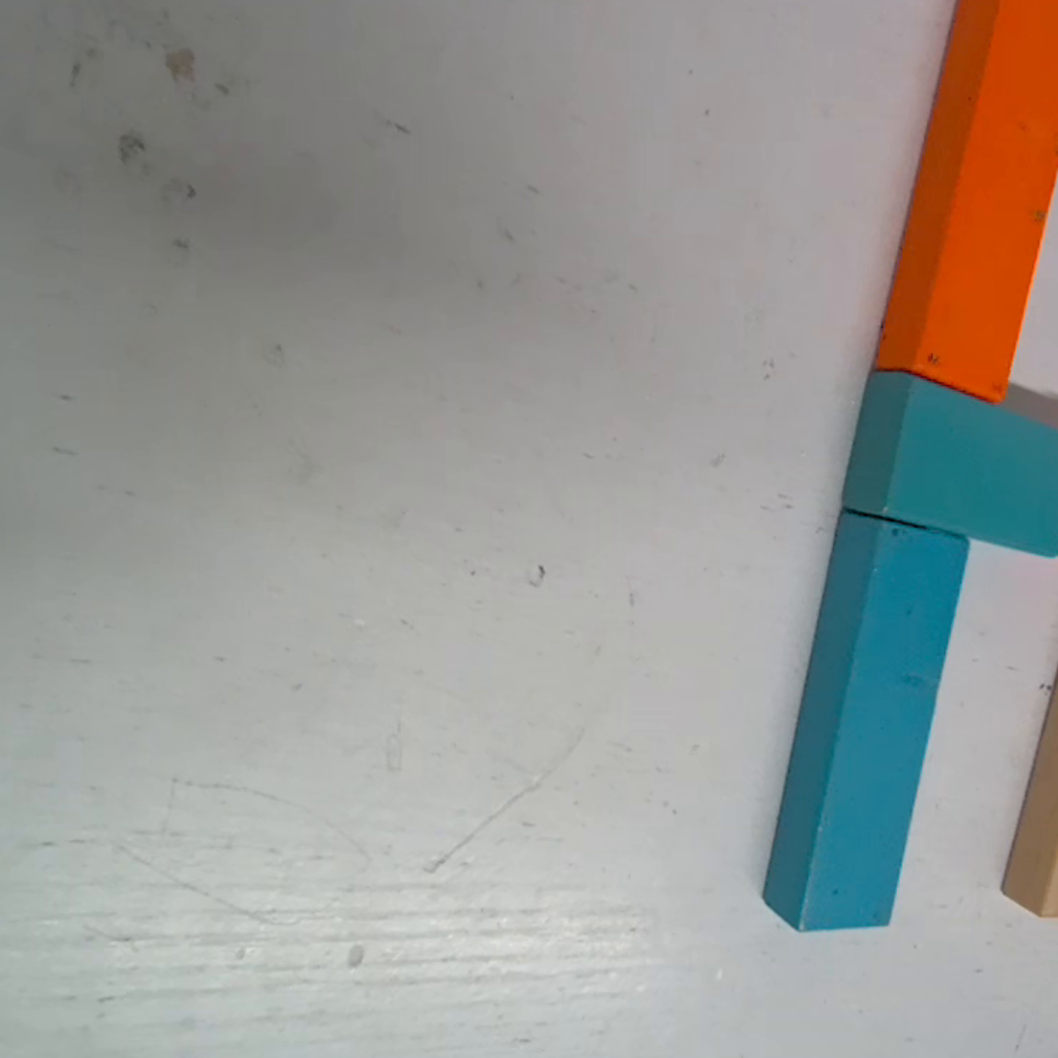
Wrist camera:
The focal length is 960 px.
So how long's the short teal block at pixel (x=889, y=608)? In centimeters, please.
8.9
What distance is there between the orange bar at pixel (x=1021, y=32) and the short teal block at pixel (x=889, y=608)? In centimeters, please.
11.9
